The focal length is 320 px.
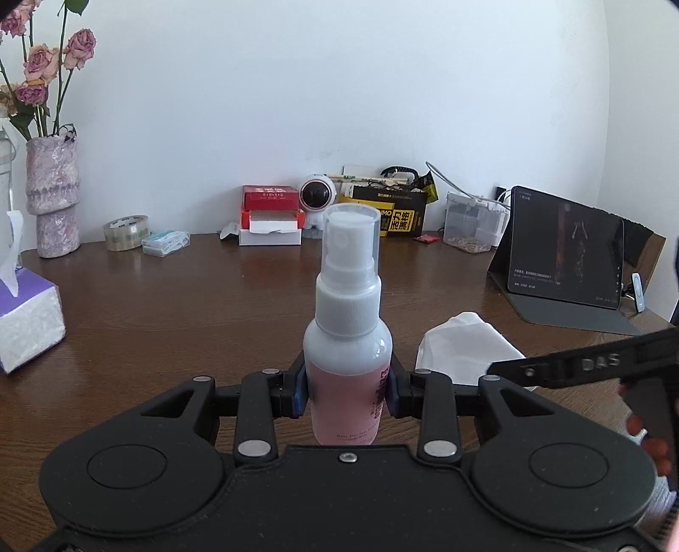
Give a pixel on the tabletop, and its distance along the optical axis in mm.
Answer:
[169, 306], 337 mm

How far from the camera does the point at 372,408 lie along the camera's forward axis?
0.113m

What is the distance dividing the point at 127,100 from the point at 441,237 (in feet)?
2.602

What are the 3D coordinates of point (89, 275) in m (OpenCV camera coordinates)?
(-0.402, -0.008, 0.371)

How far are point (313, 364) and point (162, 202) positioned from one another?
2.020 feet

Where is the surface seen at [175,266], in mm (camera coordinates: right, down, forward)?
(-268, -21, 443)

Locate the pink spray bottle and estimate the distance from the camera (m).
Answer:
(347, 361), 0.098 m

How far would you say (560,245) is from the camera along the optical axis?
471 mm

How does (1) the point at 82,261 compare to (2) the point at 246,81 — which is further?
(2) the point at 246,81

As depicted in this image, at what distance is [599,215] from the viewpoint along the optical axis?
0.462 metres

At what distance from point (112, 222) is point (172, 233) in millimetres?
154

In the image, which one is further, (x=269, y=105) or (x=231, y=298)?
(x=269, y=105)

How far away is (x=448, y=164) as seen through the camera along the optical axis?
2.518 feet

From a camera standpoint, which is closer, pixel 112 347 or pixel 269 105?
pixel 112 347

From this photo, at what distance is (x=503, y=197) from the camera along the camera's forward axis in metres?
0.851

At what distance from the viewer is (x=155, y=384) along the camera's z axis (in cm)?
22.0

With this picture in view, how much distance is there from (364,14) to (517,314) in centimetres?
69.4

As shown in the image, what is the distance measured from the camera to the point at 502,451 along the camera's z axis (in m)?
0.055

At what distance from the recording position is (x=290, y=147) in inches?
24.36
